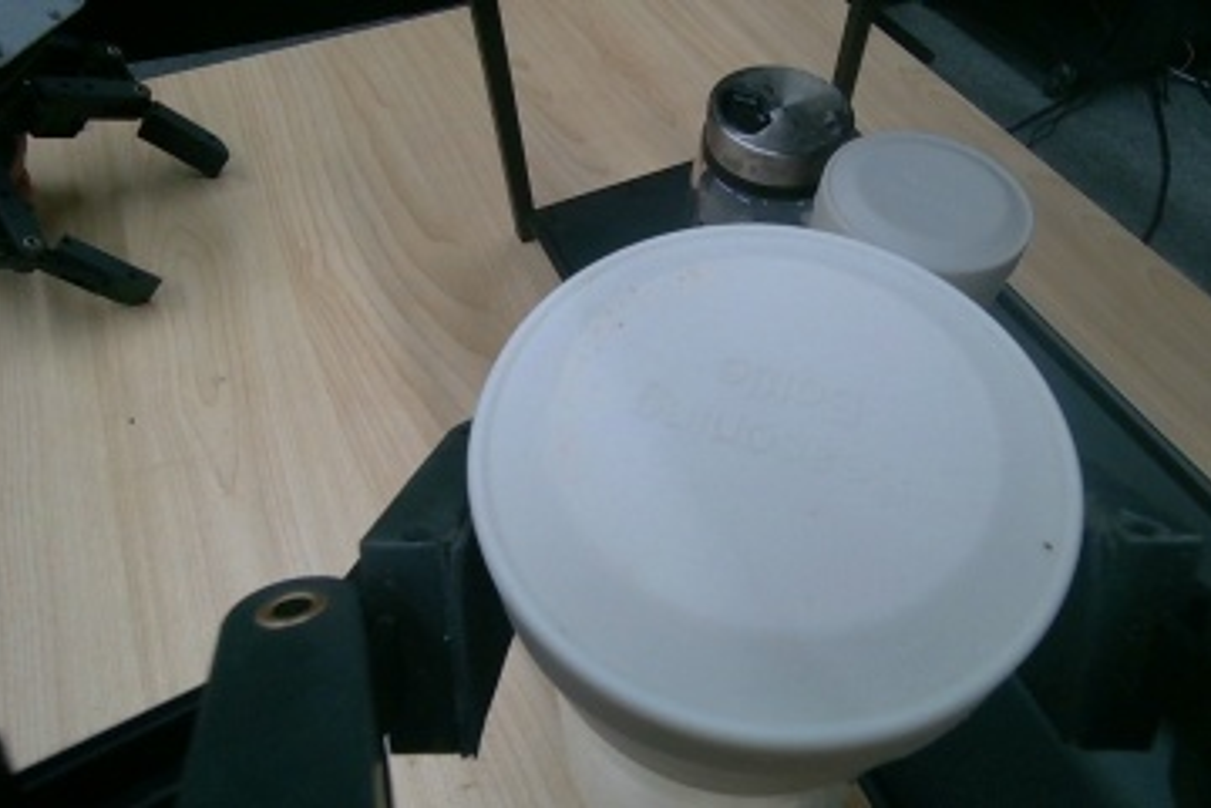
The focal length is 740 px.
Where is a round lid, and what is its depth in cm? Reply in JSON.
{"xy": [775, 462], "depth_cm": 7.3}
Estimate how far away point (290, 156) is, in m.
0.425
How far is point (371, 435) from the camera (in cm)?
32.2
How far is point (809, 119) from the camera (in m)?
0.264
